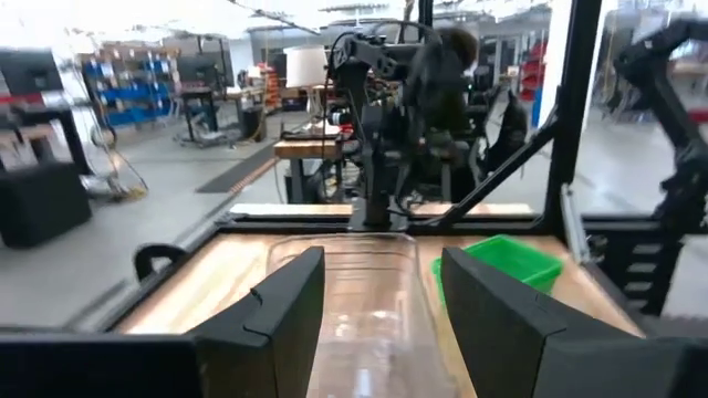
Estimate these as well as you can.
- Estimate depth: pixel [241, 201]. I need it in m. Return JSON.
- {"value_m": 3.407}
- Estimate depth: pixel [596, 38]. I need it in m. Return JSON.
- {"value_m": 0.621}
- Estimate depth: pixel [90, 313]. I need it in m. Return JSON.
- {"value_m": 2.001}
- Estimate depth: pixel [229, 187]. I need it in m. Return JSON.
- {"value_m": 3.876}
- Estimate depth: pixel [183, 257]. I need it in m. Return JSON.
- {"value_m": 0.699}
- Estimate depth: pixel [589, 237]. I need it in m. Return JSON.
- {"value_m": 0.722}
